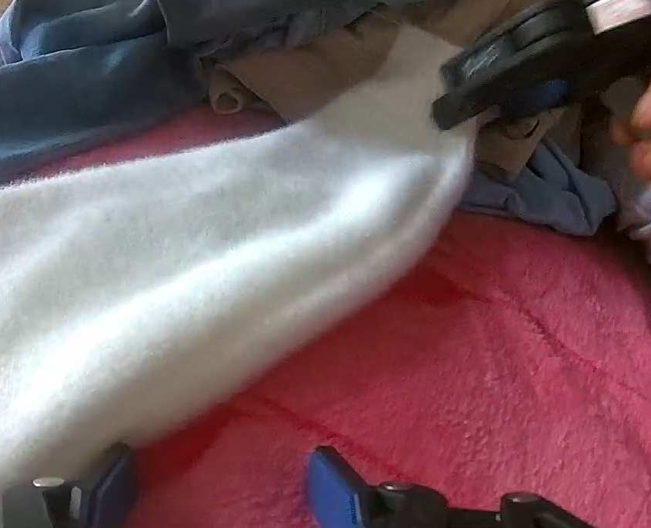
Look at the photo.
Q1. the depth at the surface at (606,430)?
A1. Roughly 21.3cm

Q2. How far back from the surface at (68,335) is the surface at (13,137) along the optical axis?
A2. Roughly 11.4cm

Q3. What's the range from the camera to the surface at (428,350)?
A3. Roughly 21.9cm

